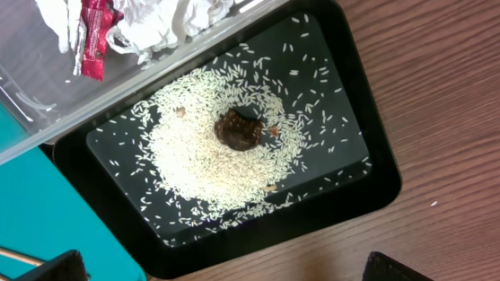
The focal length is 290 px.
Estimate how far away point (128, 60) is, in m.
0.252
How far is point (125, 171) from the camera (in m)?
0.311
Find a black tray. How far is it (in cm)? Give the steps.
Position in the image: (339, 203)
Edge pixels: (81, 194), (370, 93)
Size in pixels = √((370 - 81)² + (194 - 93)²) = 306 px
Real size ≈ 28.0 cm
Depth = focal length · real size / size in pixels = 290 · 28.0 / 306 = 26.5 cm
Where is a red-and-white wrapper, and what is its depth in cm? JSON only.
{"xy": [96, 13], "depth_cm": 21.4}
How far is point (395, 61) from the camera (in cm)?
23.9
